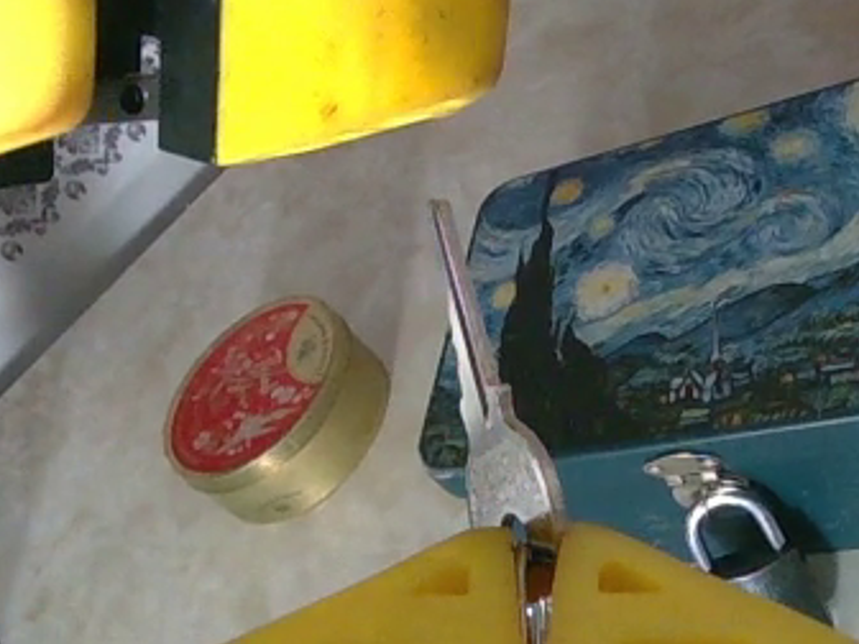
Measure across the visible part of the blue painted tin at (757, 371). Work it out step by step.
Physical size ≈ 13.3 cm
Opposite edges: (695, 127), (793, 511)
Size in the image = √((793 - 695)² + (511 - 127)²) = 396 px
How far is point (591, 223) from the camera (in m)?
0.350
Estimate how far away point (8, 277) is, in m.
0.701
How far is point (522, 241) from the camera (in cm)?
36.3
